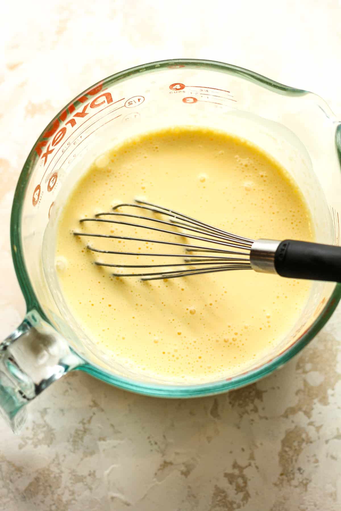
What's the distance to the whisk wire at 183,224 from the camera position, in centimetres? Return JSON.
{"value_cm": 43.8}
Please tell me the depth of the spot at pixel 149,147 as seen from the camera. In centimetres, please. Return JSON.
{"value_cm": 46.6}
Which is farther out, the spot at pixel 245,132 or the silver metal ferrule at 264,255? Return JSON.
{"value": "spot at pixel 245,132"}
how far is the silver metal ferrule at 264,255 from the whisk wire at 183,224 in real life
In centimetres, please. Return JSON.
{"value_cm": 7.8}
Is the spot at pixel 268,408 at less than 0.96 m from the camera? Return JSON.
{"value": true}
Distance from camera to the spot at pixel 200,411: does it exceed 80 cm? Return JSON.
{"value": false}
